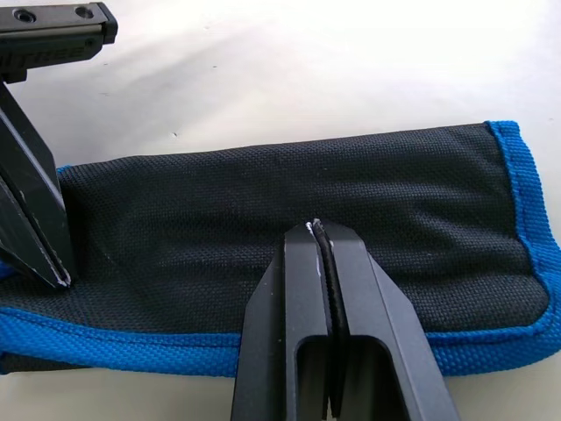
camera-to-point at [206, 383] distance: 0.087 m
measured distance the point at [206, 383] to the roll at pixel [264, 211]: 0.051 m
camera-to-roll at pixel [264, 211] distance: 0.110 m
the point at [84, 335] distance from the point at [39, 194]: 0.042 m
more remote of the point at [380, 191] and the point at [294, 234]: The point at [380, 191]
